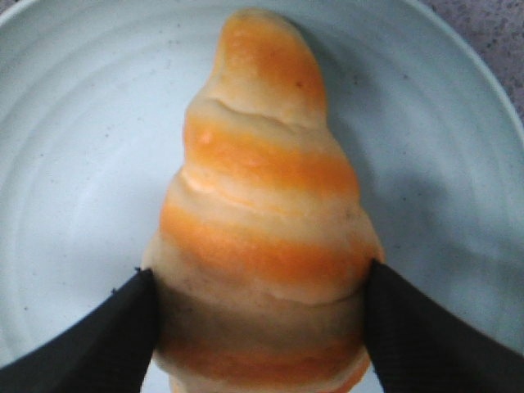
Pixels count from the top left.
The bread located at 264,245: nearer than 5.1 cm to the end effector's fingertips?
Yes
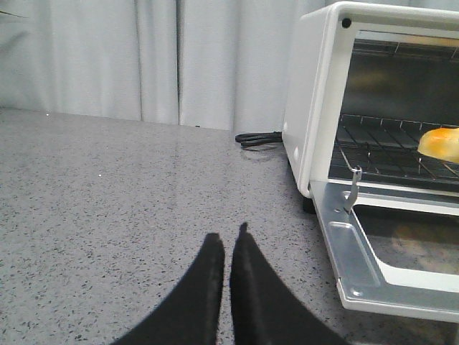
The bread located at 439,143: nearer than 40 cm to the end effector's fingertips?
Yes
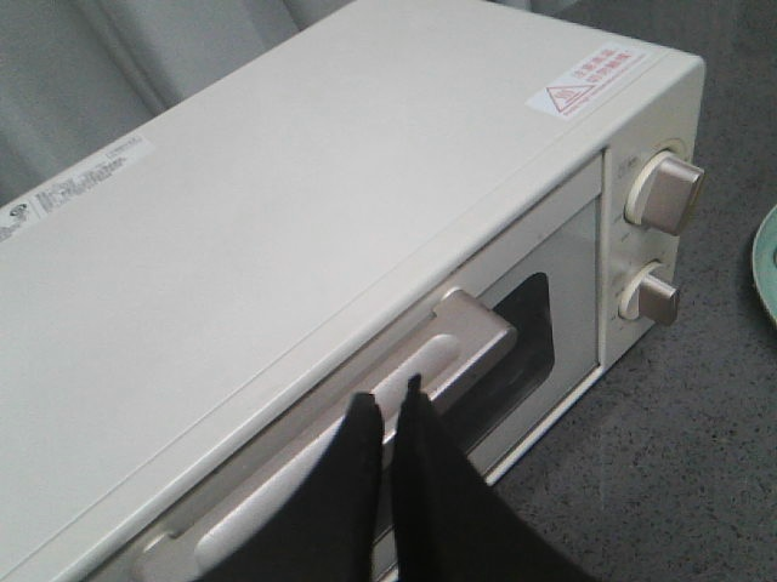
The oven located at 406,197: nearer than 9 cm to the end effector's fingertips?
No
